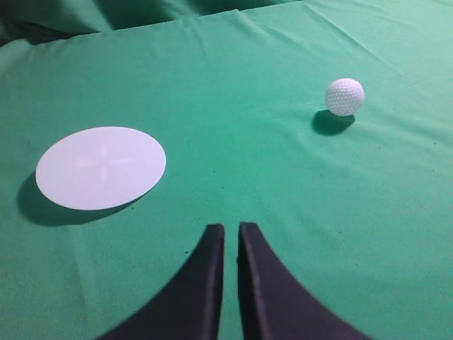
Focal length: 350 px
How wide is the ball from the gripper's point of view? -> ~3.8 cm
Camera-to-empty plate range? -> ~34.1 cm
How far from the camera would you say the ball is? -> ~35.6 cm
